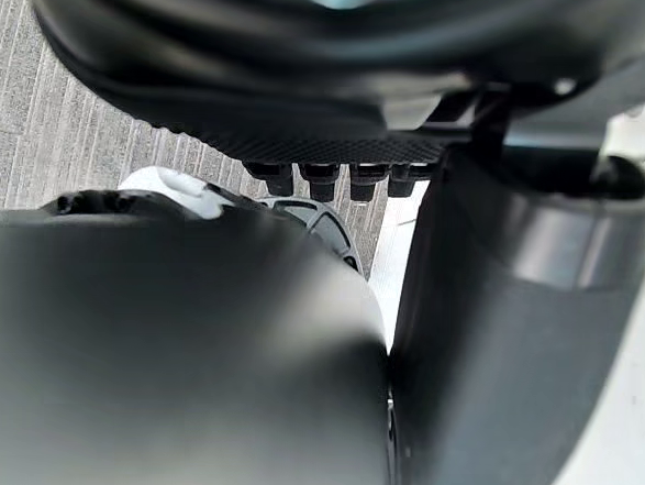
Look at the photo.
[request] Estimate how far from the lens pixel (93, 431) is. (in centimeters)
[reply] 3.6 cm
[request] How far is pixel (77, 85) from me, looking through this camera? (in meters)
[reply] 0.585 m
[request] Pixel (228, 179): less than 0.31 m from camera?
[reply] no
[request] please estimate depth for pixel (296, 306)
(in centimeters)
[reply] 6.7 cm
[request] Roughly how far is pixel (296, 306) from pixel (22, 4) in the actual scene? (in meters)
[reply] 0.828 m
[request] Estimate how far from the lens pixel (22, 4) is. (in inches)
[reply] 22.9 in
